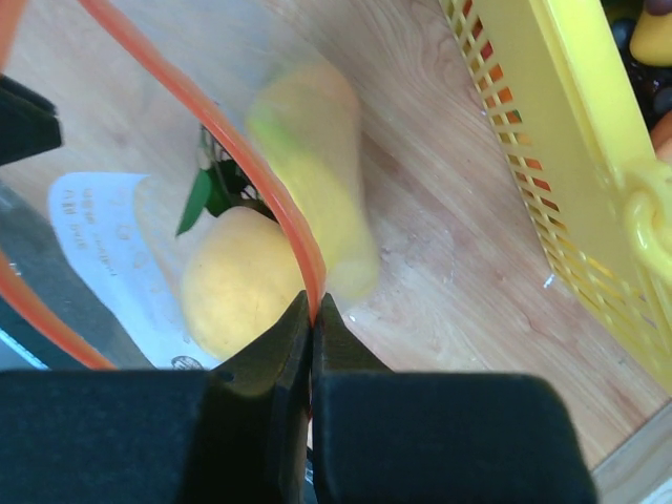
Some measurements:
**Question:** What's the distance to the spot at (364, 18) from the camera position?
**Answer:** 0.340 metres.

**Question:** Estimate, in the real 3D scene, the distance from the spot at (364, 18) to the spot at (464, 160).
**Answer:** 0.147 metres.

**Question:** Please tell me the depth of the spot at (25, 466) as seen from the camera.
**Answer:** 0.029 metres.

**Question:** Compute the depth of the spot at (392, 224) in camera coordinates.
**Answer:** 0.373 metres.

